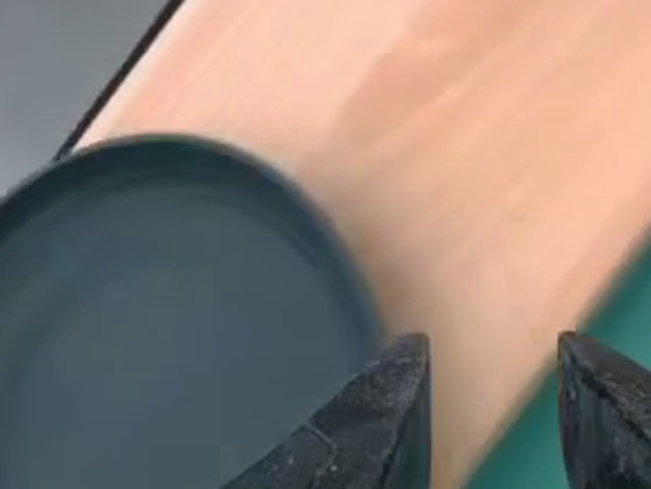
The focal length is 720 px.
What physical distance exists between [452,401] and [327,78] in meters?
0.12

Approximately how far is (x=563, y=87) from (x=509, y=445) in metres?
0.11

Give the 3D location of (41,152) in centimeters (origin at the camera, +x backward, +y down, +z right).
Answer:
(-181.6, -21.7, -65.8)

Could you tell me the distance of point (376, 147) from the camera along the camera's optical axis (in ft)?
0.76

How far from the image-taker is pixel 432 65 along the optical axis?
23.0 centimetres

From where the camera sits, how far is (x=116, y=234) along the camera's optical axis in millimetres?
269

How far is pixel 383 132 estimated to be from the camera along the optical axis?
0.762 ft

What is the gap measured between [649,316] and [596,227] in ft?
0.15

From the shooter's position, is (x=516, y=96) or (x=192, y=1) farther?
(x=192, y=1)

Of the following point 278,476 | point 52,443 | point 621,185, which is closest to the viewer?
point 278,476

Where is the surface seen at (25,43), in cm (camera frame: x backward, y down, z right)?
(-198.0, -51.6, -75.6)

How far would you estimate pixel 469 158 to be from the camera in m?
0.21

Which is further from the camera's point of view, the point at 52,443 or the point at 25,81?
the point at 25,81

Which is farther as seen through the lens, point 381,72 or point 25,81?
point 25,81

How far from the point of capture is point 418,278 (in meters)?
0.21

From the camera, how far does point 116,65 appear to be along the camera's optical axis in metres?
1.78

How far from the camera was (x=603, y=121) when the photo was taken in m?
0.20

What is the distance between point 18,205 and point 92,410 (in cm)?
7.6

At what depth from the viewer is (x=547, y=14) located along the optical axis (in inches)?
8.43

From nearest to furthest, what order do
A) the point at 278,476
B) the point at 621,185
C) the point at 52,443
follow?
the point at 278,476 < the point at 621,185 < the point at 52,443

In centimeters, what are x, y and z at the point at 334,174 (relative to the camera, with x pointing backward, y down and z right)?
(-23.7, -2.3, 0.4)

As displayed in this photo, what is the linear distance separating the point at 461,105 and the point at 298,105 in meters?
0.06

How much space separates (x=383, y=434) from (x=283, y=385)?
0.15 metres
